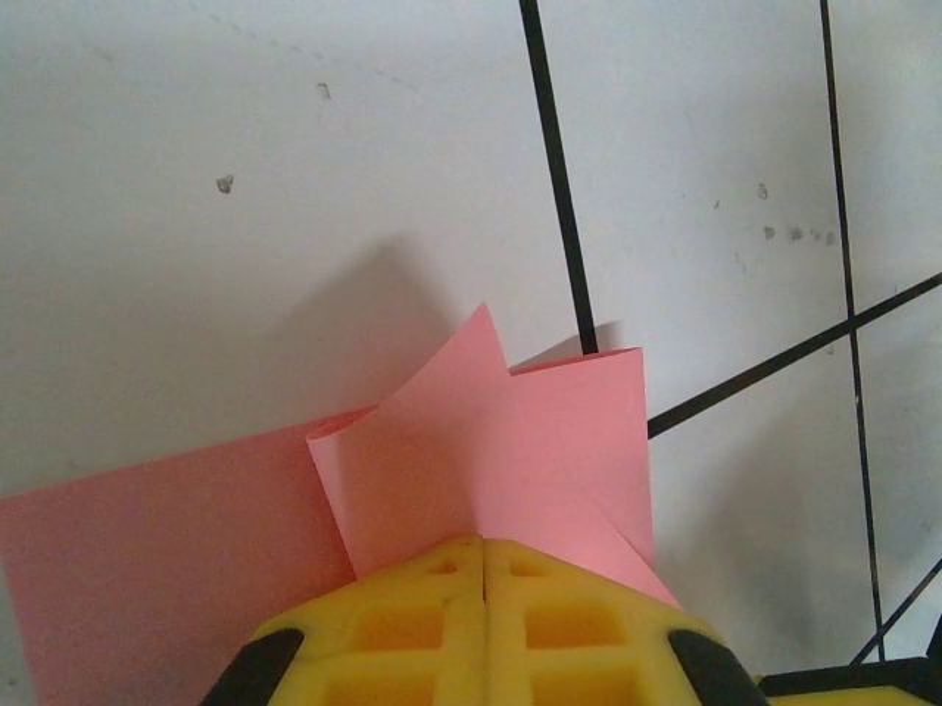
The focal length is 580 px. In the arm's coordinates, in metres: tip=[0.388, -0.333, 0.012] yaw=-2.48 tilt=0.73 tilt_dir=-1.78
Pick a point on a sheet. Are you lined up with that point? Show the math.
Sheet: pixel (499, 441)
Spot straight below the gripper: (469, 564)
Gap right in the image ≈ 0.003 m
Gap up in the image ≈ 0.020 m
Image right, in the arm's axes = (cos(yaw), sin(yaw)) = (cos(-2.48), sin(-2.48)) = (-0.789, -0.614)
Image up, in the arm's axes = (-sin(yaw), cos(yaw)) = (0.614, -0.789)
Move = gap right · image right + gap up · image up = 0.003 · (-0.789, -0.614) + 0.020 · (0.614, -0.789) = (0.010, -0.018) m
New position = tip + move = (0.388, -0.333) + (0.010, -0.018) = (0.398, -0.351) m
Distance to move = √(0.010² + (-0.018)²) = 0.021 m
Lined up (within 0.02 m)? 0.021 ≥ 0.02, so no
